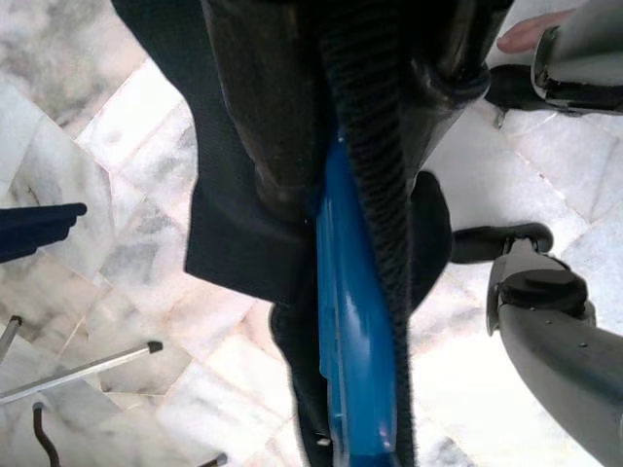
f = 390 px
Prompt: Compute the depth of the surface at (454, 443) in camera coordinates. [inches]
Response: 32.5 inches

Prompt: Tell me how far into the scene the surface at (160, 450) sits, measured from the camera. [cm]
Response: 106.7 centimeters

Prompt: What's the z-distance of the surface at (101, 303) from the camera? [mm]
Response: 978 millimeters

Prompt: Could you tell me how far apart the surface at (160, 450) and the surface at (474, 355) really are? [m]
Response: 0.885 meters

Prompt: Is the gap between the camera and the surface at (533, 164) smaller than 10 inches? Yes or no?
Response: no

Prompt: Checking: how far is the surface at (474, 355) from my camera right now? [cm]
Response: 76.4 centimeters

